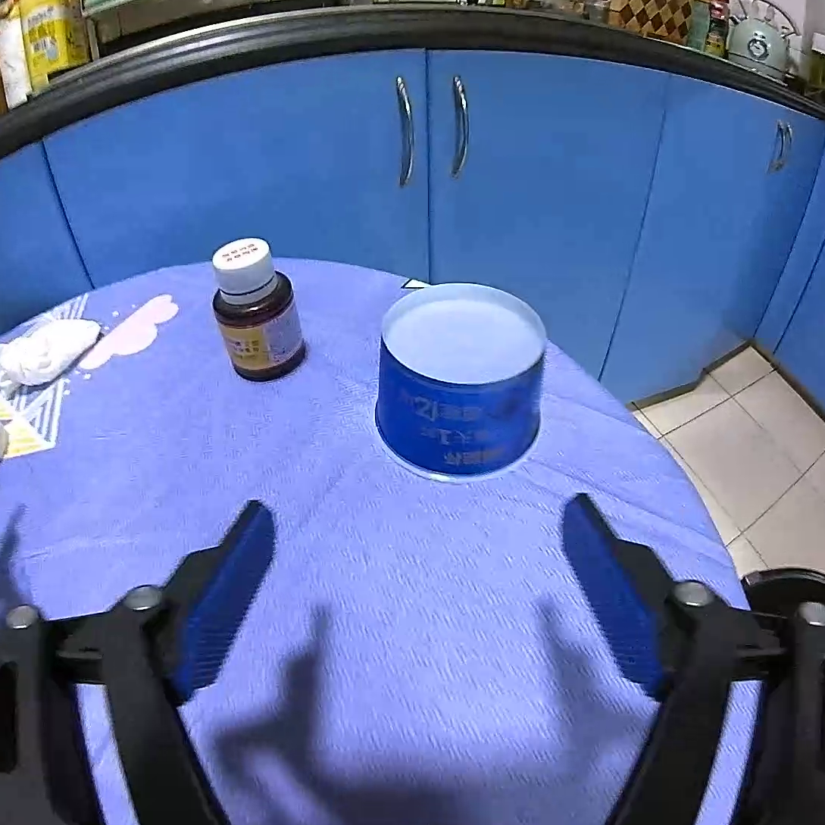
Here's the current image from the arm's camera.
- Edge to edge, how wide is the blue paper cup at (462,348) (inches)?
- 2.6 inches
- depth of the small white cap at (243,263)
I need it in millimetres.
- 206 millimetres
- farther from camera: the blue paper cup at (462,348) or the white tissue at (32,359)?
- the white tissue
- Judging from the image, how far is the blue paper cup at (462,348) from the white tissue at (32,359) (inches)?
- 10.9 inches
